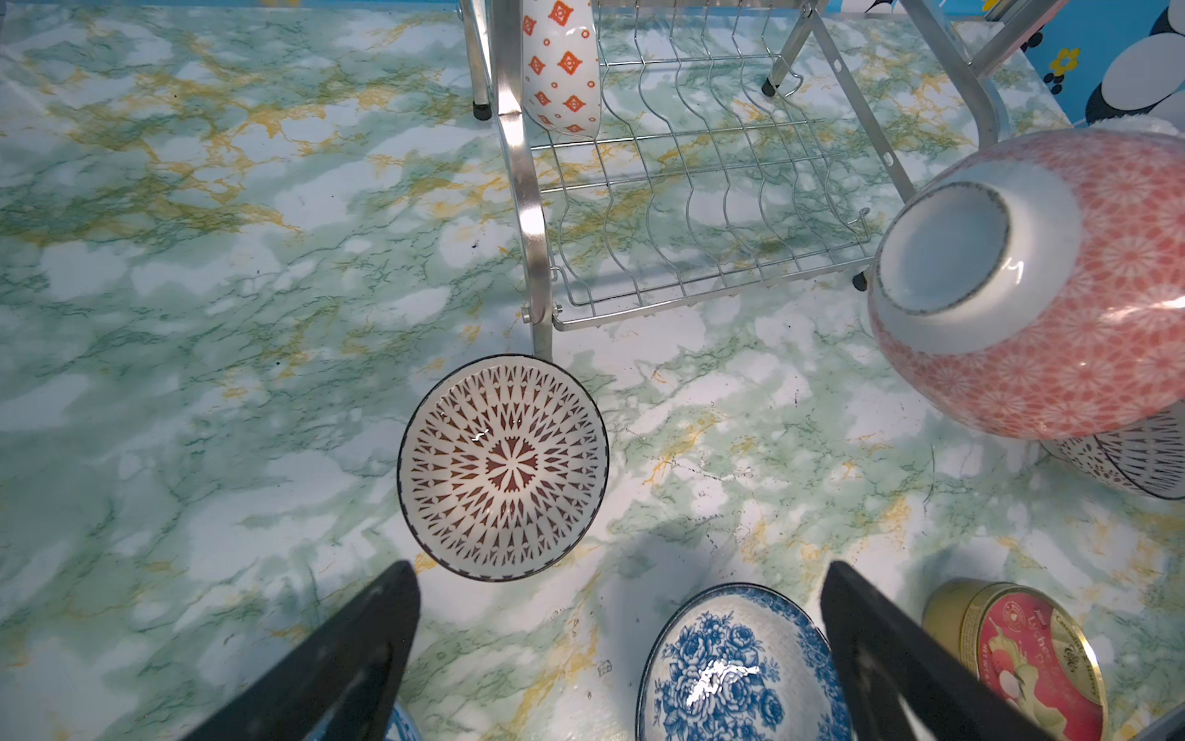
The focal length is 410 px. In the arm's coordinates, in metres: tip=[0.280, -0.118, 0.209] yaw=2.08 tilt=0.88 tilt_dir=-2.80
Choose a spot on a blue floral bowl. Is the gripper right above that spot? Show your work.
Blue floral bowl: pixel (738, 680)
Going straight down, the gripper lands at: (559, 554)
Error right in the picture ≈ 0.120 m
Error up in the picture ≈ -0.070 m
Picture right, in the arm's axes = (cos(yaw), sin(yaw)) = (cos(2.08), sin(2.08)) = (-0.487, 0.873)
Picture up, in the arm's axes = (-sin(yaw), cos(yaw)) = (-0.873, -0.487)
Move = error right × picture right + error up × picture up = 0.120 × (-0.487, 0.873) + (-0.070) × (-0.873, -0.487) = (0.003, 0.139) m
Target = tip + move = (0.280, -0.118) + (0.003, 0.139) = (0.283, 0.021) m
Length of the move = √(0.003² + 0.139²) = 0.139 m
Lined up (within 0.02 m)? 0.139 ≥ 0.02, so no
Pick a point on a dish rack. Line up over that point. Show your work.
Dish rack: pixel (685, 209)
Going straight down, the gripper lands at: (559, 554)
Error right in the picture ≈ 0.108 m
Error up in the picture ≈ 0.272 m
Picture right, in the arm's axes = (cos(yaw), sin(yaw)) = (cos(2.08), sin(2.08)) = (-0.487, 0.873)
Picture up, in the arm's axes = (-sin(yaw), cos(yaw)) = (-0.873, -0.487)
Move = error right × picture right + error up × picture up = 0.108 × (-0.487, 0.873) + 0.272 × (-0.873, -0.487) = (-0.290, -0.038) m
Target = tip + move = (0.280, -0.118) + (-0.290, -0.038) = (-0.010, -0.156) m
Length of the move = √((-0.290)² + (-0.038)²) = 0.292 m
Lined up before the move (within 0.02 m)? 0.292 ≥ 0.02, so no
